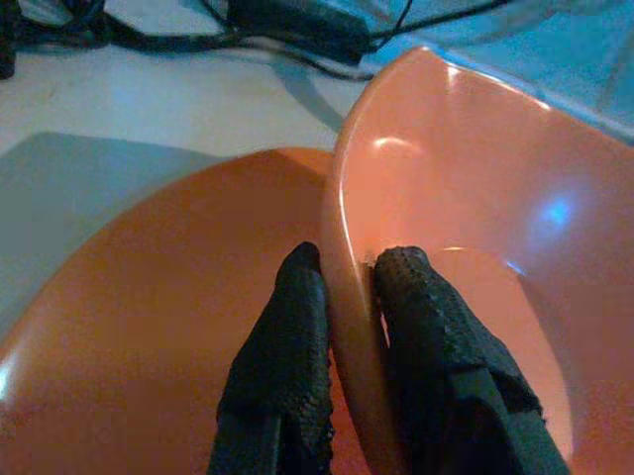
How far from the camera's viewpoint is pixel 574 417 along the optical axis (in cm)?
14.8

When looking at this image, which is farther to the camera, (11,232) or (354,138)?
(11,232)

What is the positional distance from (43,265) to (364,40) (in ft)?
1.092

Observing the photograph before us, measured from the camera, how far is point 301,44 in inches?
14.23

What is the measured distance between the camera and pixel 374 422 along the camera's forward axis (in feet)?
0.224

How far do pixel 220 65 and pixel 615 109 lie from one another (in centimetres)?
41.8

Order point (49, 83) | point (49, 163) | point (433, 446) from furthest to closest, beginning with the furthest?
point (49, 83)
point (49, 163)
point (433, 446)

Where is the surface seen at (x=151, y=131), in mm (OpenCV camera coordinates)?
(-94, -60, 220)

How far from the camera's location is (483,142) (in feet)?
0.553

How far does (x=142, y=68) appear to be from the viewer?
260 millimetres

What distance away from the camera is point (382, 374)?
7.1 cm

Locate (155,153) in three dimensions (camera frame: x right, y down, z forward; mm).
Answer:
(-86, -45, 207)

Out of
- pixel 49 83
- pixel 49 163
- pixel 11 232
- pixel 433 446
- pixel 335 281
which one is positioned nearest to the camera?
pixel 433 446

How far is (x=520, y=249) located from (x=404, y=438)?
14.1 centimetres

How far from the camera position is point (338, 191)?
0.289 ft

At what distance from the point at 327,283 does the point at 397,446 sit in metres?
0.032

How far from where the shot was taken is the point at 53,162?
0.595 feet

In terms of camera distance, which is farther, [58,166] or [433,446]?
[58,166]

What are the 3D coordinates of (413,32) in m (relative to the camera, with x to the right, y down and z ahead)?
(0.093, -0.211, 0.404)

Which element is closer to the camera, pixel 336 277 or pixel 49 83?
pixel 336 277

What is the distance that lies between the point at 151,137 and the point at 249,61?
14.0 cm

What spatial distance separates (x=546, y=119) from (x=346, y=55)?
246 mm

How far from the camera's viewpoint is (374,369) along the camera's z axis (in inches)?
2.80
